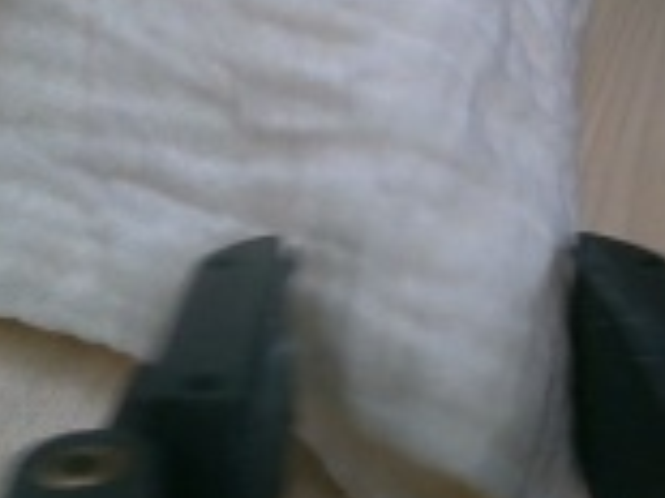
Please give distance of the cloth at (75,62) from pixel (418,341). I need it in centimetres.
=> Taking depth into account, the cloth at (75,62) and pixel (418,341) are 5.7 centimetres apart.
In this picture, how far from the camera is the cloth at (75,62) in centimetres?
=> The range from the camera to the cloth at (75,62) is 11.6 centimetres.
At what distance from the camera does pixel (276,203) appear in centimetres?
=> The camera is separated from pixel (276,203) by 10.2 centimetres.
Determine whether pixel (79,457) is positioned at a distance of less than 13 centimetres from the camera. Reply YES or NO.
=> YES
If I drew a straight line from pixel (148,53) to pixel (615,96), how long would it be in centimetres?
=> The direct distance between pixel (148,53) and pixel (615,96) works out to 9.7 centimetres.
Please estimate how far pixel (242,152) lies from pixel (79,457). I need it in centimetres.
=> Pixel (242,152) and pixel (79,457) sit about 4.7 centimetres from each other.
